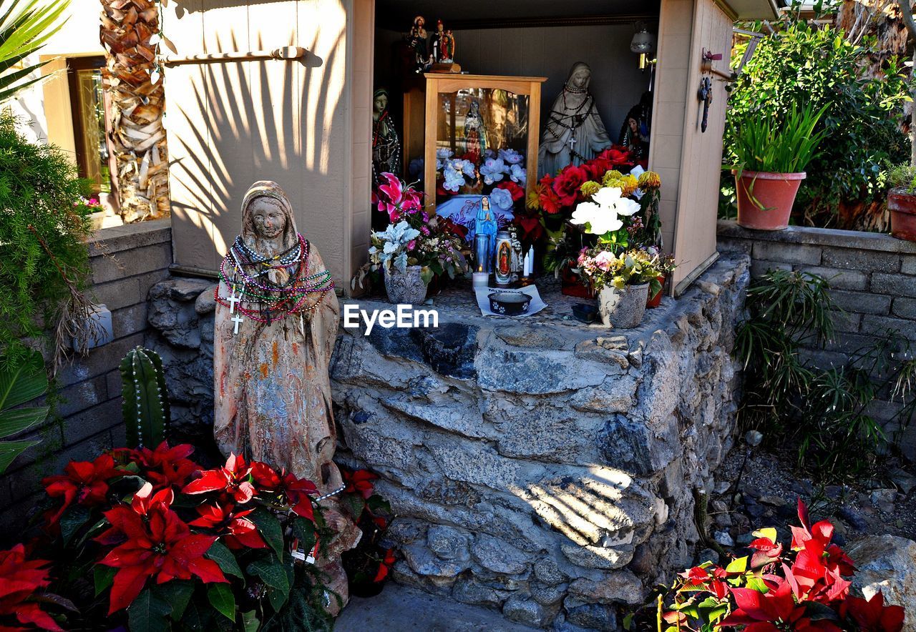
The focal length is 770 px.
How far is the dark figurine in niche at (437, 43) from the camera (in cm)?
447.3
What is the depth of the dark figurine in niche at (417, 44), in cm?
462.5
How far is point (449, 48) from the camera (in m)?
4.434
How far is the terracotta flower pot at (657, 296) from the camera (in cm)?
395.7
